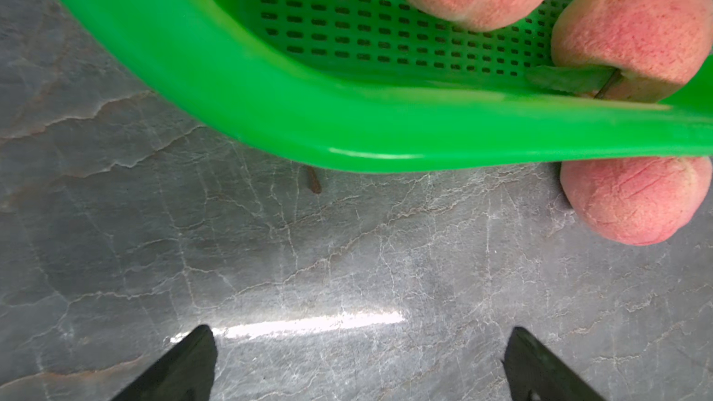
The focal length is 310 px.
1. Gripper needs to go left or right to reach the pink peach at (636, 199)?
Right, as far as I can tell.
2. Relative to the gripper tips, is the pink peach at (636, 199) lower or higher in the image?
The pink peach at (636, 199) is higher in the image.
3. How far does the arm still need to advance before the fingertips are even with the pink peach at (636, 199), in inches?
3.2in forward.
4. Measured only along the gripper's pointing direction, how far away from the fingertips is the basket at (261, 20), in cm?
9.0cm along the approach axis.
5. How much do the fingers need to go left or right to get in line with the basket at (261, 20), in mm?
Approximately 42mm to the left.
